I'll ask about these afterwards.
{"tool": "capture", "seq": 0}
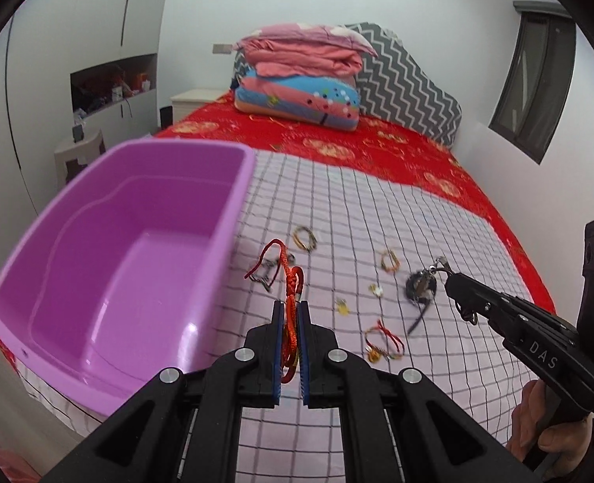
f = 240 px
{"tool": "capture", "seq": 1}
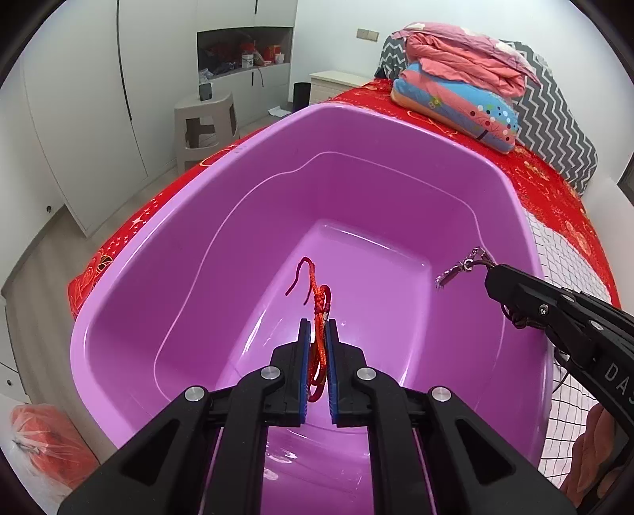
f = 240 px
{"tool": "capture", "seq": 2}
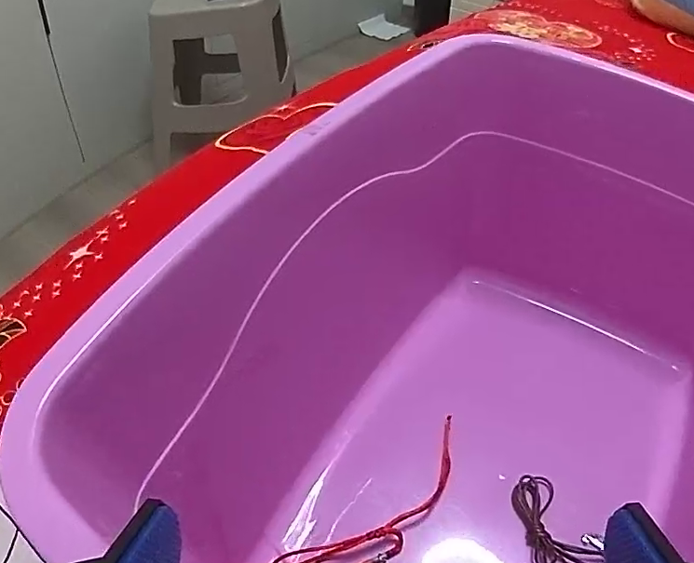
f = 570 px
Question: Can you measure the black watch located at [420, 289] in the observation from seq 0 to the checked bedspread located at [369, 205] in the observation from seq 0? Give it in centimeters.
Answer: That's roughly 30.1 centimeters.

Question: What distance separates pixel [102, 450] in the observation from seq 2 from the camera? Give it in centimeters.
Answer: Roughly 17.2 centimeters from the viewpoint.

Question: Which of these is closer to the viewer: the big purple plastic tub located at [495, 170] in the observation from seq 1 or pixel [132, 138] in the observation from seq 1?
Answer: Looks like the big purple plastic tub located at [495, 170] in the observation from seq 1.

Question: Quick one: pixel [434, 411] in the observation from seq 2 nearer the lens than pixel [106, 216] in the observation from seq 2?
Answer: Yes

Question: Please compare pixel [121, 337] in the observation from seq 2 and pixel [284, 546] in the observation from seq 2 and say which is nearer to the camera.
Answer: Pixel [121, 337] in the observation from seq 2 is in front.

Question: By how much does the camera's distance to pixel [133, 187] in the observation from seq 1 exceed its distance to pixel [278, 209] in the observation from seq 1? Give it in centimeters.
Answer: 82.3 centimeters behind.

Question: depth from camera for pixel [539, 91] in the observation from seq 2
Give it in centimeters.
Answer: Close to 33.1 centimeters.

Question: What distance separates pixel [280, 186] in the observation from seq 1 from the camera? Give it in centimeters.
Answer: Depth: 23.8 centimeters.

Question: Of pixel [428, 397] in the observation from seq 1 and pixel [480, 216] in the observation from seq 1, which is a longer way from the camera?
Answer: Pixel [480, 216] in the observation from seq 1, I'd say.

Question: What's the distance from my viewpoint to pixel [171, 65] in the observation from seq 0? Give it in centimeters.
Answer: About 153.0 centimeters from the camera.

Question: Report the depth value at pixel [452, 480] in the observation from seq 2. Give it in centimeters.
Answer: I'd say 31.3 centimeters.

